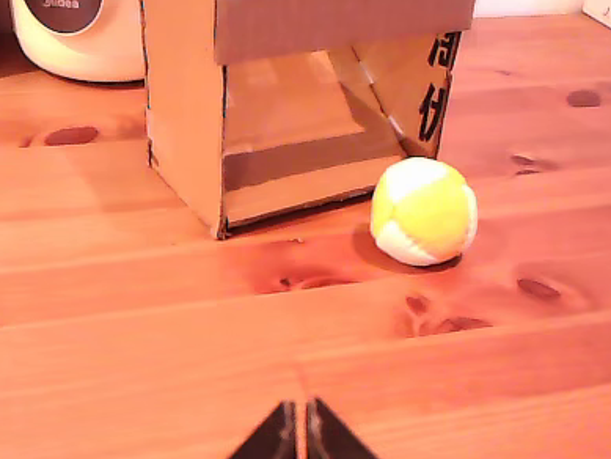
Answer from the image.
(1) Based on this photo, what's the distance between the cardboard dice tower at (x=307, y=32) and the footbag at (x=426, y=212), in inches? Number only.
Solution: 4.4
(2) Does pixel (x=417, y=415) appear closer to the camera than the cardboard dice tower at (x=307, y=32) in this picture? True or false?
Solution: true
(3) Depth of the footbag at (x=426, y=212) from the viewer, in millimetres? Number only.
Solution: 370
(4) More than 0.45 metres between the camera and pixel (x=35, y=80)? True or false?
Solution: true
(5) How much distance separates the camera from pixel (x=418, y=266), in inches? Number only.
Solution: 15.5
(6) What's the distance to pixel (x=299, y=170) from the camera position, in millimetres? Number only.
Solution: 453
